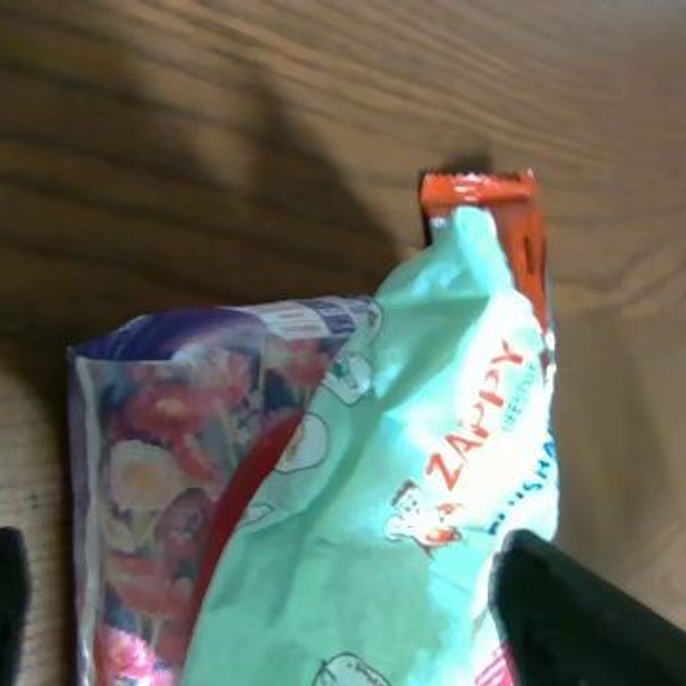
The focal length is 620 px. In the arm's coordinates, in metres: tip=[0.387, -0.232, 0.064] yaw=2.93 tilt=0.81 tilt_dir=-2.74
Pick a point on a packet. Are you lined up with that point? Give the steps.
Packet: pixel (342, 601)
Going straight down, the gripper lands at: (228, 551)
Gap right in the picture: about 0.012 m
Gap up in the picture: about -0.007 m
Picture right, in the arm's axes = (cos(yaw), sin(yaw)) = (cos(2.93), sin(2.93)) = (-0.978, 0.210)
Picture up, in the arm's axes = (-sin(yaw), cos(yaw)) = (-0.210, -0.978)
Move = gap right * picture right + gap up * picture up = 0.012 * (-0.978, 0.210) + (-0.007) * (-0.210, -0.978) = (-0.010, 0.009) m
New position = tip + move = (0.387, -0.232) + (-0.010, 0.009) = (0.377, -0.223) m
Length of the move = sqrt((-0.010)^2 + 0.009^2) = 0.013 m
Lined up (within 0.02 m)? 0.013 < 0.02, so yes
